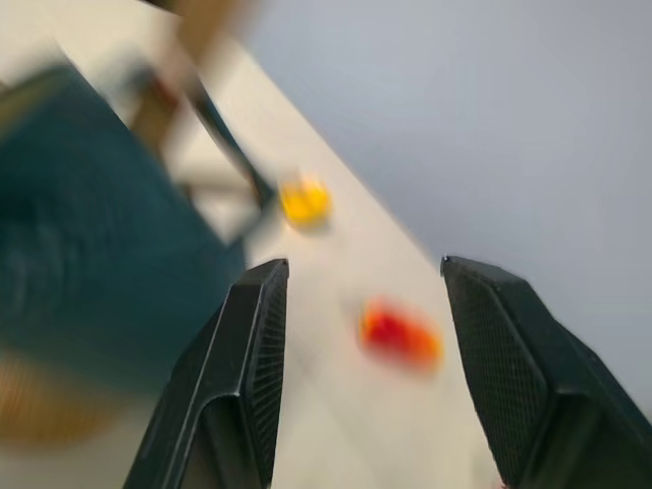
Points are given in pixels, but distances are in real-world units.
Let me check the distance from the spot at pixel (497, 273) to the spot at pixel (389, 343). 326 millimeters
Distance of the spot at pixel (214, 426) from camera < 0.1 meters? Yes
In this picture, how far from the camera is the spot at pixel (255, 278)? 82 millimeters
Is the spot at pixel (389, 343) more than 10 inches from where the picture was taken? Yes
